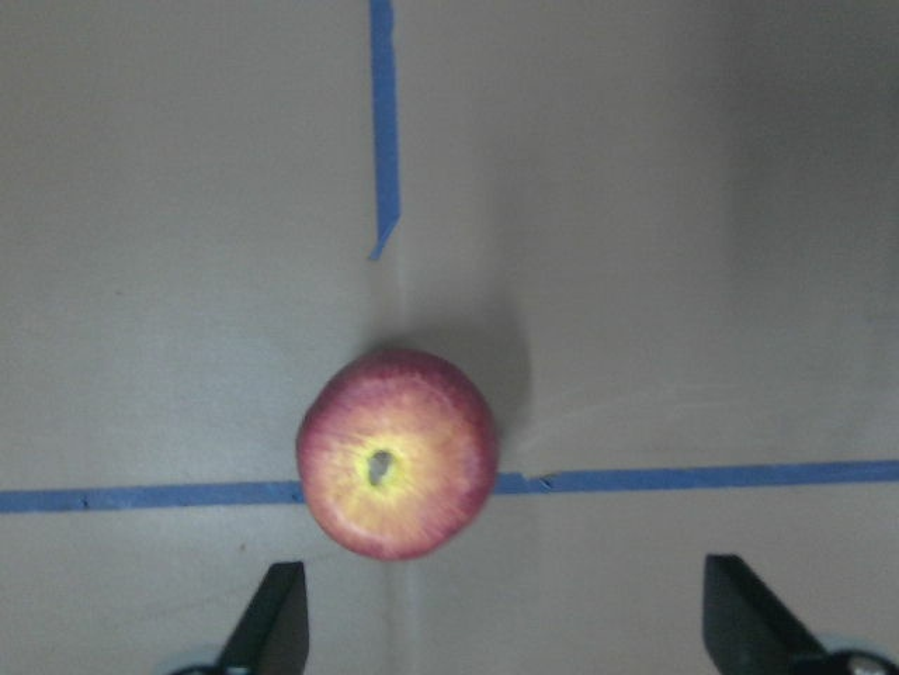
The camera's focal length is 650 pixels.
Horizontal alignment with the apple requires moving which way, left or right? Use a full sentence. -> In the photo, the apple is found to the left of the gripper.
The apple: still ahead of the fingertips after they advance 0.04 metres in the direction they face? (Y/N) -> Y
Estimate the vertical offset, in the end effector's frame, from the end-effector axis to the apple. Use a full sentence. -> Looking through the wrist camera, the vertical separation between the gripper's forward line and the apple is 0.009 metres up.
